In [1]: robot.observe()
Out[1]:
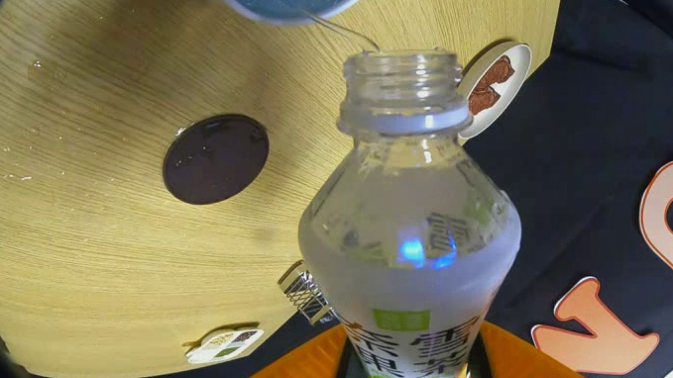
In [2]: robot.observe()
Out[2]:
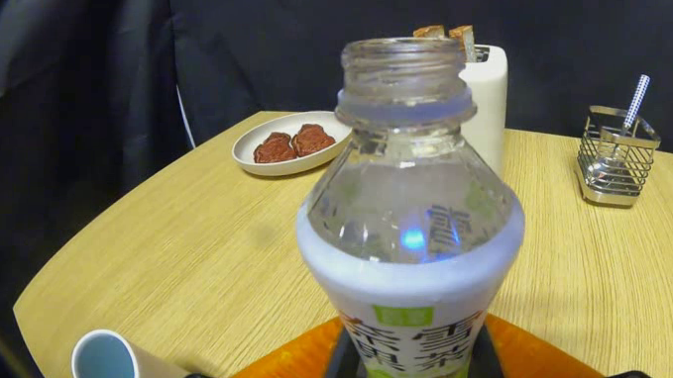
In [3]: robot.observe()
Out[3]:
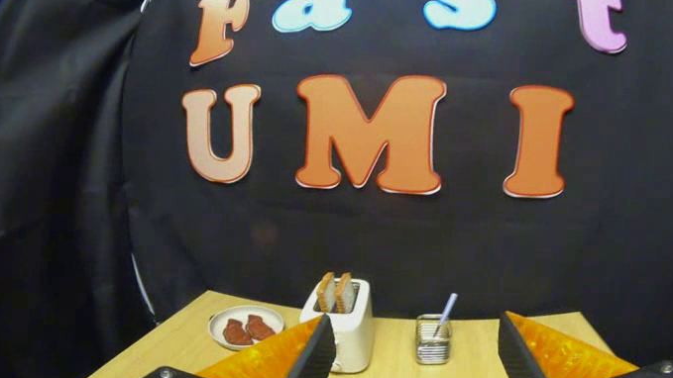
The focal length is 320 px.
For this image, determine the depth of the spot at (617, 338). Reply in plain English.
From the viewpoint of this photo, the spot at (617, 338) is 56.8 cm away.
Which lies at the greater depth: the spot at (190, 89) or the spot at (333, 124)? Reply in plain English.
Between the spot at (190, 89) and the spot at (333, 124), the one lying at greater depth is the spot at (190, 89).
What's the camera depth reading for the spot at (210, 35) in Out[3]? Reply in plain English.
The distance from the camera to the spot at (210, 35) in Out[3] is 83.9 cm.
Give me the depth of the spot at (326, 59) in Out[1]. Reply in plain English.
The estimated depth of the spot at (326, 59) in Out[1] from the camera is 25.1 cm.
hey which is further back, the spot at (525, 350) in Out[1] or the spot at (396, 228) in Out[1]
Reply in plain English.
Of the two, the spot at (525, 350) in Out[1] and the spot at (396, 228) in Out[1], the farther is the spot at (525, 350) in Out[1].
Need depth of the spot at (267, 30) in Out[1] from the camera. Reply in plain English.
The camera sees the spot at (267, 30) in Out[1] at a depth of 19.5 cm.
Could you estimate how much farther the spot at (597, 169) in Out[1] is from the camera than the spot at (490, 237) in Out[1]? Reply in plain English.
The extra depth of the spot at (597, 169) in Out[1] over the spot at (490, 237) in Out[1] is 41.3 cm.
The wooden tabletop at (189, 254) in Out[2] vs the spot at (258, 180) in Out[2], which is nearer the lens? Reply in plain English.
Between the wooden tabletop at (189, 254) in Out[2] and the spot at (258, 180) in Out[2], the lens is nearest to the wooden tabletop at (189, 254) in Out[2].
